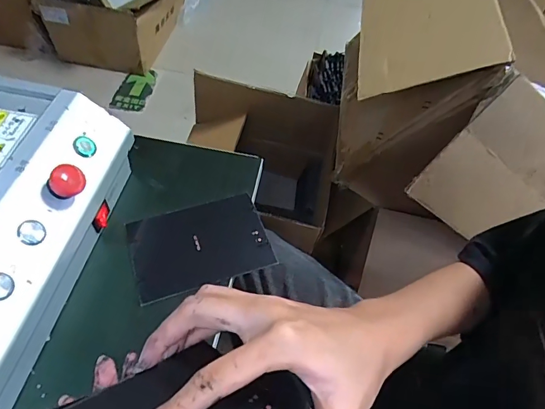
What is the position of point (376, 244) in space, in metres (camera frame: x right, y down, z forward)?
(0.186, 0.071, 0.734)

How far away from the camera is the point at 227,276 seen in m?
0.440

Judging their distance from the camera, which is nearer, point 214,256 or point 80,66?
point 214,256

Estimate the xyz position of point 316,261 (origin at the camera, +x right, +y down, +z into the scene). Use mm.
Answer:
(69, 90, 645)

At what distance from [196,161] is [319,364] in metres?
0.366

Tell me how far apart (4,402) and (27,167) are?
0.643 feet

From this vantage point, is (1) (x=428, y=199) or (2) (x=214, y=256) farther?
(1) (x=428, y=199)

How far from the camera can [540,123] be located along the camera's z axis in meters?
0.487

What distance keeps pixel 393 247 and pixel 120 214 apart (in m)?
0.476

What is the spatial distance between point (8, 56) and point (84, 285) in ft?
5.921

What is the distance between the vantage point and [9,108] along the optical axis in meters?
0.393

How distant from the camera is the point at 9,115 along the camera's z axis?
1.265 ft

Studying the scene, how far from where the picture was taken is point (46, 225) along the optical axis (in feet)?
1.153

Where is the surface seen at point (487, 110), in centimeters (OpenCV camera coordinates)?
(24.9, -10.8, 47.4)

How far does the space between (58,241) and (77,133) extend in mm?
110

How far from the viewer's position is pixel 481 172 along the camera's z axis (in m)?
0.525

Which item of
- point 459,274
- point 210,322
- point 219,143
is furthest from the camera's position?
point 219,143

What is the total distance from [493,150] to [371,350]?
1.230ft

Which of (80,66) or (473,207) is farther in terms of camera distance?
(80,66)

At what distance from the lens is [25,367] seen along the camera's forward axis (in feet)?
1.189

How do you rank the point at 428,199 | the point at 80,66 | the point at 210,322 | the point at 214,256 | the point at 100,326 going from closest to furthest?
the point at 210,322, the point at 100,326, the point at 214,256, the point at 428,199, the point at 80,66

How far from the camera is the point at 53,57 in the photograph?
5.847 ft

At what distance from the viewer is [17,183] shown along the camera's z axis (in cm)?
34.5
